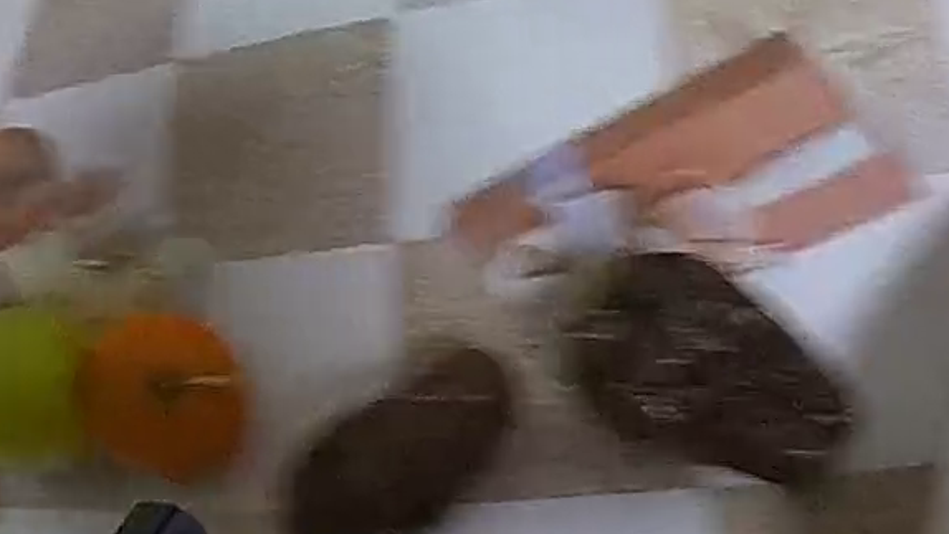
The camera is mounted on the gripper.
Q1. If the fingers spread to 0.02 m, is the wrinkled dark-brown date-like fruit at pixel <678, 362> too wide for them? True or false?
A1. True

Q2. Identify the direction, left or right, in which the wrinkled dark-brown date-like fruit at pixel <678, 362> must move to be horizontally centred in the picture.
A2. Left

